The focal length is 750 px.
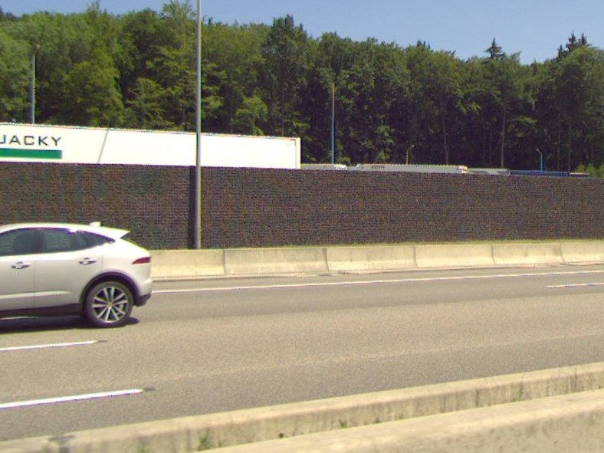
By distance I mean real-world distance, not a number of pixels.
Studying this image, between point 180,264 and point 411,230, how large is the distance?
19396 millimetres

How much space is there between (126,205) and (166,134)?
4624 millimetres

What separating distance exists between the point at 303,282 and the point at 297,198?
9.53m

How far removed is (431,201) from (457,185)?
156 cm

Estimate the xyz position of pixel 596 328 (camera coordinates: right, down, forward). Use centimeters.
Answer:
(439, 146, 1091)

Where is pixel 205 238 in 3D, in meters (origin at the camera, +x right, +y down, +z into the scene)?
(-1.65, 0.19, 13.32)

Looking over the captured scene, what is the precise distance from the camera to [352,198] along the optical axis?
29.9 m

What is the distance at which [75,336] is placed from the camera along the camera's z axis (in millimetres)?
11175

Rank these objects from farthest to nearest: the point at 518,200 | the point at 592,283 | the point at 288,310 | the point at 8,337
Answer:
1. the point at 518,200
2. the point at 592,283
3. the point at 288,310
4. the point at 8,337

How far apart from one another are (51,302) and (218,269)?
8.72 ft

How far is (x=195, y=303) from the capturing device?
1314cm

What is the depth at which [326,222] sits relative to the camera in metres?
29.5

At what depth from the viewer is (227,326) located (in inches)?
459

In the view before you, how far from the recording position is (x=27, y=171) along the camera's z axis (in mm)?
24931

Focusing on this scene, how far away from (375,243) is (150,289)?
46.8 feet

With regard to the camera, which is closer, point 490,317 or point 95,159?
point 490,317

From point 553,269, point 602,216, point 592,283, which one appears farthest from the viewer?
point 602,216

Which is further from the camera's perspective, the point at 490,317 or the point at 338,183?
the point at 338,183

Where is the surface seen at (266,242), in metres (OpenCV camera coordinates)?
(-1.27, 0.56, 28.02)

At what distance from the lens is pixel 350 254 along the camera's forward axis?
25.7 m

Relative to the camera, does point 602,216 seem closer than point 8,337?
No

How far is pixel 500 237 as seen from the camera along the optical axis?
3226cm

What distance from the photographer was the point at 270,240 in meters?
28.5
